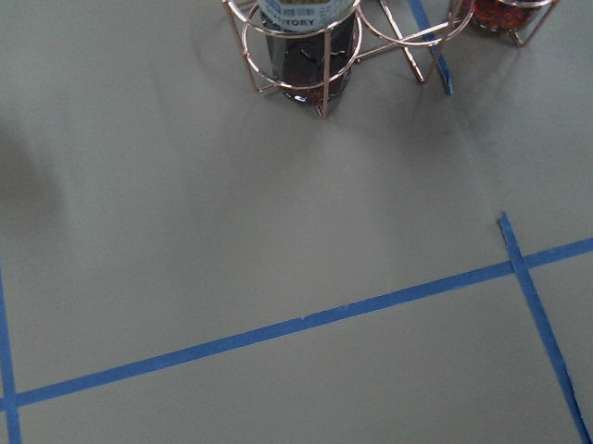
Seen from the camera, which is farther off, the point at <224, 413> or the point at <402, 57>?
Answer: The point at <402, 57>
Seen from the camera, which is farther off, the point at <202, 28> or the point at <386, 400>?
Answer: The point at <202, 28>
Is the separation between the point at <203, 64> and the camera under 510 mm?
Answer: Yes
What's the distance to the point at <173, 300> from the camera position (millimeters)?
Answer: About 337 mm
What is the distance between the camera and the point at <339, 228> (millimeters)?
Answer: About 338 mm
